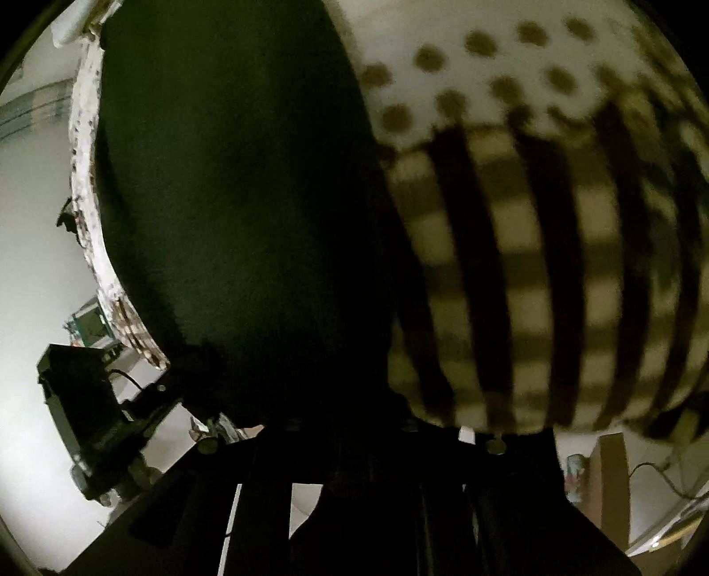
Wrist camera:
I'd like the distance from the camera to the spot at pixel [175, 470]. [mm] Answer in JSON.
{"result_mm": 58}
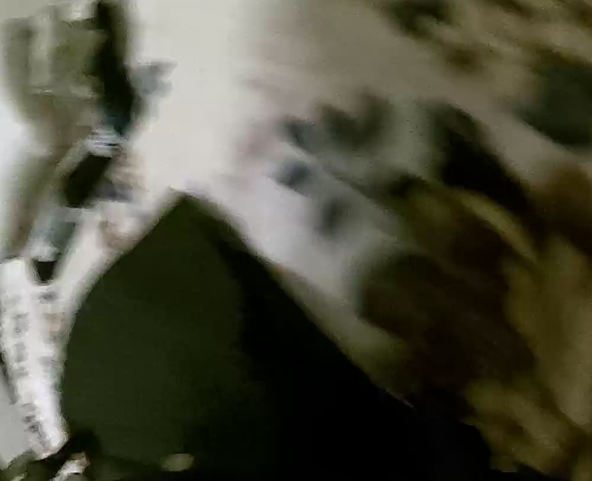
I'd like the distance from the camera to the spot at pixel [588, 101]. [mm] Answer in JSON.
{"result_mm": 104}
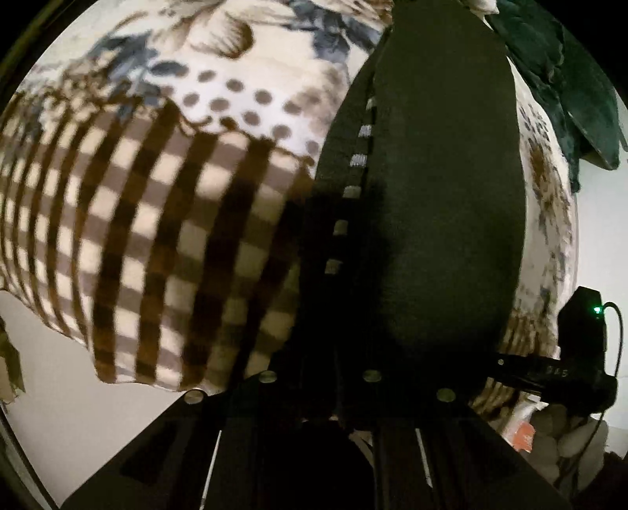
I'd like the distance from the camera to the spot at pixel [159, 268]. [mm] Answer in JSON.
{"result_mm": 128}
